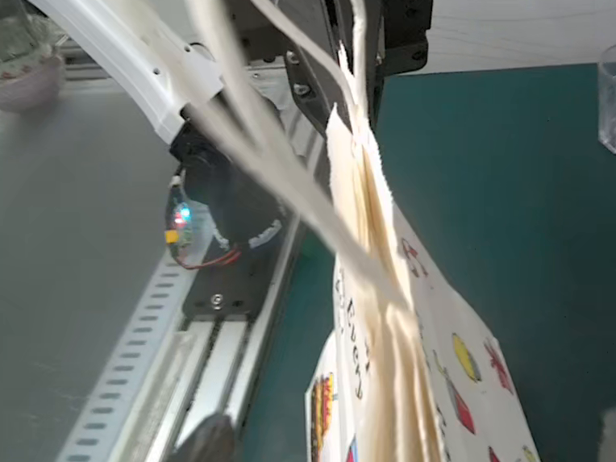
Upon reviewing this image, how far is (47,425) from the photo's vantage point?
491 mm

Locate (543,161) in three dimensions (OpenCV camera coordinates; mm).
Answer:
(257, -69, 553)

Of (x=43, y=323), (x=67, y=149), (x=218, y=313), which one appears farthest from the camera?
(x=67, y=149)

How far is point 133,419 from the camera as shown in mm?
475

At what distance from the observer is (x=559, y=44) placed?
65.1cm

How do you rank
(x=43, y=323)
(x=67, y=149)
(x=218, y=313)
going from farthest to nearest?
1. (x=67, y=149)
2. (x=43, y=323)
3. (x=218, y=313)

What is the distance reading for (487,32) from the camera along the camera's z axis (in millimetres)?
666

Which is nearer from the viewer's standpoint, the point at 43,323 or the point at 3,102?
the point at 43,323

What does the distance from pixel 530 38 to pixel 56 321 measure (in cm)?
60.6

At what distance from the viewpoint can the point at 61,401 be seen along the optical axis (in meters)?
0.502

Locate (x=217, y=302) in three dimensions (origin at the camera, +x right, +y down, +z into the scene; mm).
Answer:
(-73, 54, 512)

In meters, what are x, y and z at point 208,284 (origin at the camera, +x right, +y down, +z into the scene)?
(-0.083, 0.040, 0.530)

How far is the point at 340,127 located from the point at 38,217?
0.560 m

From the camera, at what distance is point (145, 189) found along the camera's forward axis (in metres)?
0.664

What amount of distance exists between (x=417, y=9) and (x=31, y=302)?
19.14 inches

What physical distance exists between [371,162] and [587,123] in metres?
0.520

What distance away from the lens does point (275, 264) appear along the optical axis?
0.544m

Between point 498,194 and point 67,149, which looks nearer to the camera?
point 498,194

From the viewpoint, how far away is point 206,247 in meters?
0.553

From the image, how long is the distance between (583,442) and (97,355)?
0.394 meters

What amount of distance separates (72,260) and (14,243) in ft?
0.267

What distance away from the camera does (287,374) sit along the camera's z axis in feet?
1.534
